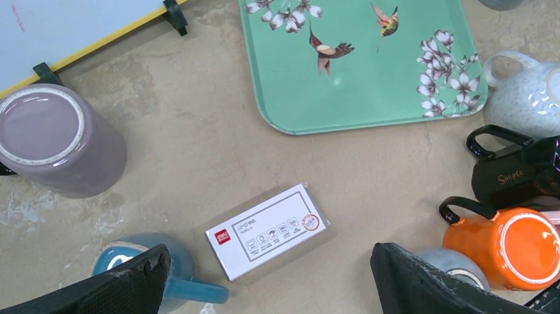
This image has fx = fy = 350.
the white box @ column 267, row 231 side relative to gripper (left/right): left
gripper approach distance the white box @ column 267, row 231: 12.7 centimeters
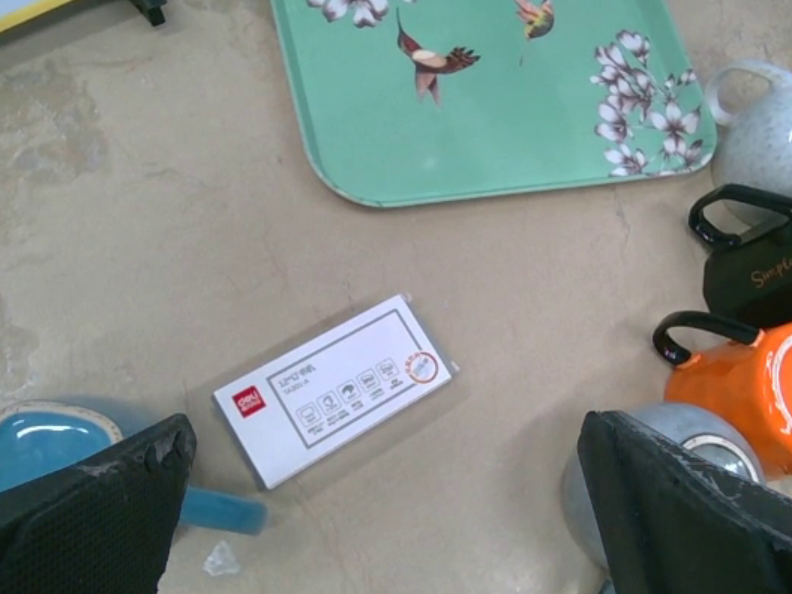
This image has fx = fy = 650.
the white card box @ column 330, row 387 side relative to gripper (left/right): left
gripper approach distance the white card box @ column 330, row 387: 11.3 centimeters
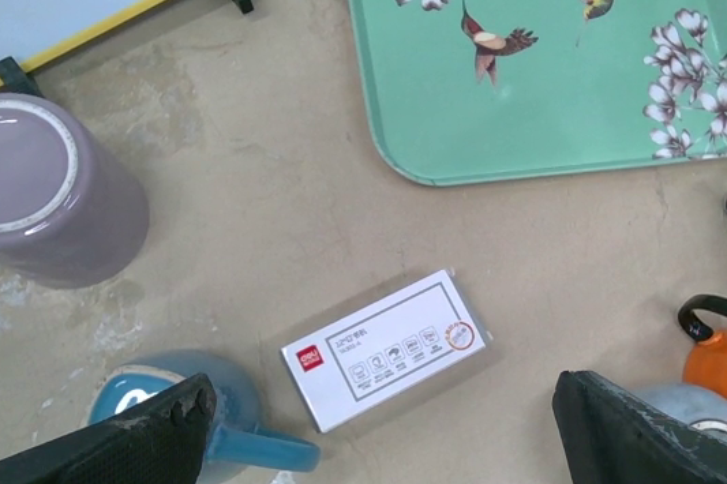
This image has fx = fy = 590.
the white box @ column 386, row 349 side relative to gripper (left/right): left
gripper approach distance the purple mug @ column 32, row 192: 14.5 centimeters
